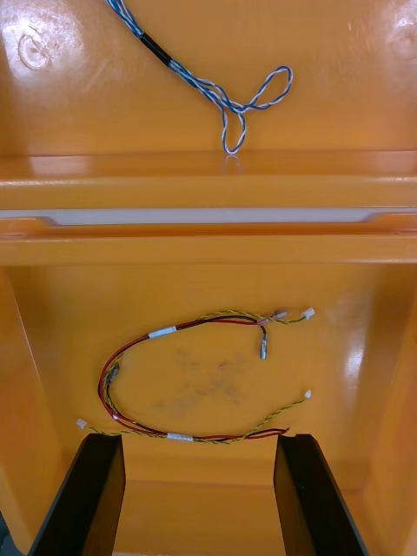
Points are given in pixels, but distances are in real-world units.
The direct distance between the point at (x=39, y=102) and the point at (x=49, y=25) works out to 4.0 cm.
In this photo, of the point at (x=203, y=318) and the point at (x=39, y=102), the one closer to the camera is the point at (x=39, y=102).
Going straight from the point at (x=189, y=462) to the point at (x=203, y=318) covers 16.7 cm.
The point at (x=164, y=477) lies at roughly 34.4 cm from the camera.
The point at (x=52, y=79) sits 19.7 cm from the camera.
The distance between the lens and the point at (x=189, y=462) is 33.2 cm.
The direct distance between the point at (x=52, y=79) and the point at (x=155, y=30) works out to 6.6 cm.
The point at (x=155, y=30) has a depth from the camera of 18.3 cm.
